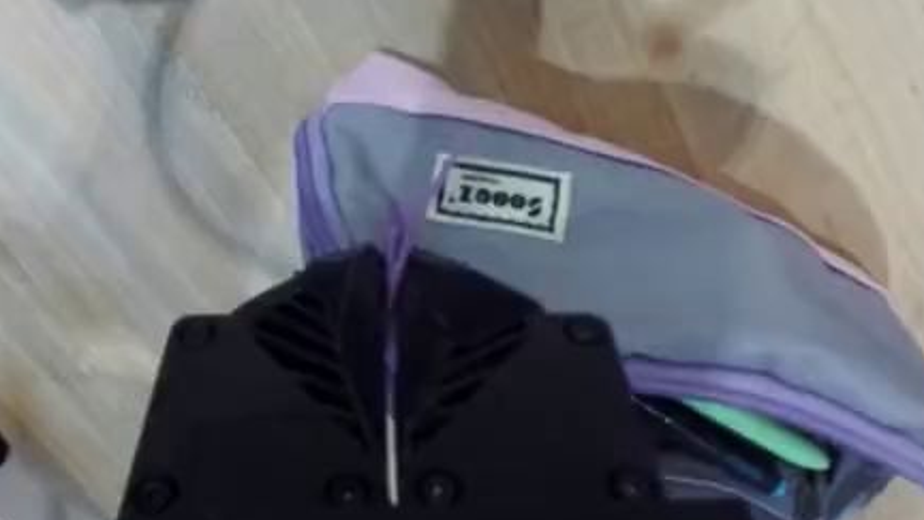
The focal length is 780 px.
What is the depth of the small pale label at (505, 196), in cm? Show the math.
True size ~ 3.6 cm
Opposite edges: (442, 186), (567, 207)
Size in the image = sqrt((567 - 442)**2 + (207 - 186)**2) = 127 px
Depth = focal length * true size / size in the image = 780 * 3.6 / 127 = 22.1 cm
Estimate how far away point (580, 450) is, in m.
0.13
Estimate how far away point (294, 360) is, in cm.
16.3
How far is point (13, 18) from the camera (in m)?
0.27
